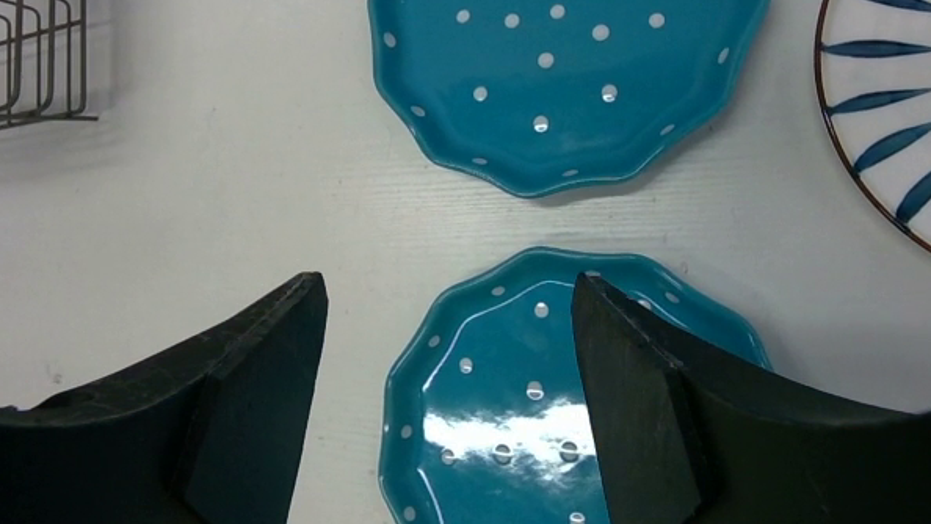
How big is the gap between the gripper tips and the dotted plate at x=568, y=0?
21.3 centimeters
